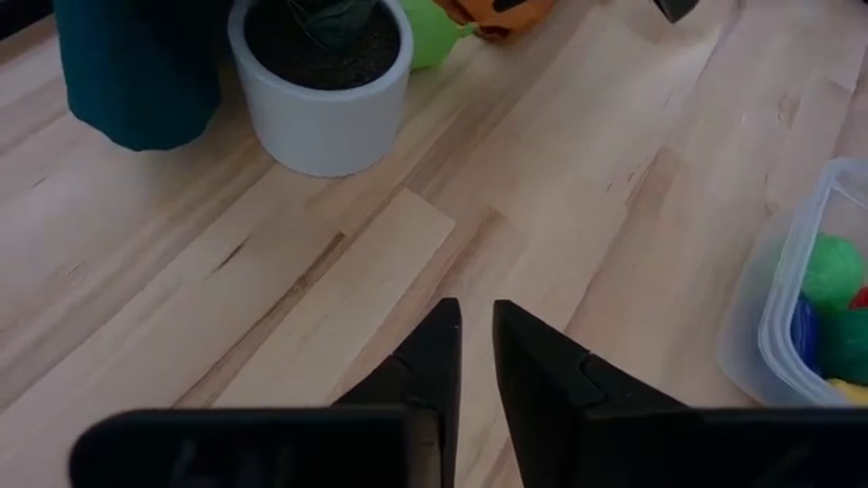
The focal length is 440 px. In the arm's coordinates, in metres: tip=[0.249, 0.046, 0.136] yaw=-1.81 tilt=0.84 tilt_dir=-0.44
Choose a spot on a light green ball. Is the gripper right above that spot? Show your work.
Light green ball: at (836, 265)
Going straight down, the gripper lands at: (395, 404)
Offset right in the image ≈ 0.262 m
Offset up in the image ≈ 0.081 m
Image right, in the arm's axes = (cos(yaw), sin(yaw)) = (cos(-1.81), sin(-1.81)) = (-0.237, -0.972)
Image up, in the arm's axes = (-sin(yaw), cos(yaw)) = (0.972, -0.237)
Move = offset right · image right + offset up · image up = 0.262 · (-0.237, -0.972) + 0.081 · (0.972, -0.237) = (0.017, -0.274) m
Target = tip + move = (0.249, 0.046) + (0.017, -0.274) = (0.266, -0.228) m
Length of the move = √(0.017² + (-0.274)²) = 0.275 m
Lined up (within 0.02 m)? 0.275 ≥ 0.02, so no
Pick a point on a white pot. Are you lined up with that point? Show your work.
White pot: at (327, 130)
Going straight down, the gripper lands at: (395, 404)
Offset right in the image ≈ -0.051 m
Offset up in the image ≈ 0.130 m
Image right, in the arm's axes = (cos(yaw), sin(yaw)) = (cos(-1.81), sin(-1.81)) = (-0.237, -0.972)
Image up, in the arm's axes = (-sin(yaw), cos(yaw)) = (0.972, -0.237)
Move = offset right · image right + offset up · image up = -0.051 · (-0.237, -0.972) + 0.130 · (0.972, -0.237) = (0.138, 0.019) m
Target = tip + move = (0.249, 0.046) + (0.138, 0.019) = (0.387, 0.065) m
Length of the move = √(0.138² + 0.019²) = 0.139 m
Lined up (within 0.02 m)? 0.139 ≥ 0.02, so no
